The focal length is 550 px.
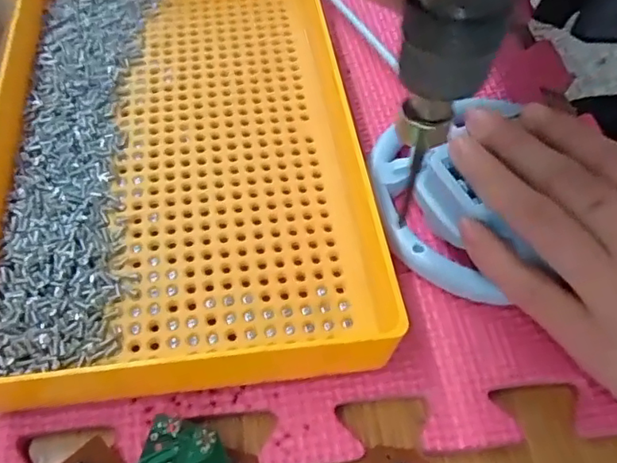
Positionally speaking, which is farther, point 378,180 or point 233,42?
point 233,42

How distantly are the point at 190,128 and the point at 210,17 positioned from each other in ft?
0.277

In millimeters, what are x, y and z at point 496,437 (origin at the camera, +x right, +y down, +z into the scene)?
(63, 71, 195)

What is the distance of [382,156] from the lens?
248 mm

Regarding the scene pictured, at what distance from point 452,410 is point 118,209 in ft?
0.495

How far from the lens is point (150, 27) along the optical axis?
0.963 feet

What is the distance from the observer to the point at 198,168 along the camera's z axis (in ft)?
0.785

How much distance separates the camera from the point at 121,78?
26.9 cm

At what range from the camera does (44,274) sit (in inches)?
7.82

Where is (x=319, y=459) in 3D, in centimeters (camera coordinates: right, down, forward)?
(0.3, 7.7, 18.7)

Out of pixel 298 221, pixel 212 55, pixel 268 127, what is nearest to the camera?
pixel 298 221

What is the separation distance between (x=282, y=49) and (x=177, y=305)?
15.1 cm

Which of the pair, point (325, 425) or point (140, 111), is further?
point (140, 111)

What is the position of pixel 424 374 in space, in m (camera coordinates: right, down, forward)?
(0.041, 0.052, 0.205)

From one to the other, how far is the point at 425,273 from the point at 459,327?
0.024 meters

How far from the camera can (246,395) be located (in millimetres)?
196

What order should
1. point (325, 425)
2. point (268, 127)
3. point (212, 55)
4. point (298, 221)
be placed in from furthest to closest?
point (212, 55) > point (268, 127) > point (298, 221) > point (325, 425)

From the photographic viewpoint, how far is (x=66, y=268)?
20.1 centimetres

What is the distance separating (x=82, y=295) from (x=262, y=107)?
0.121 m

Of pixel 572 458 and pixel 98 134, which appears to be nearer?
pixel 572 458

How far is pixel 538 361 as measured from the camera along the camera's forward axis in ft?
0.693

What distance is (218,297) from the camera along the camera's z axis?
20.5 centimetres

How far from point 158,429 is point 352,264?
93 millimetres
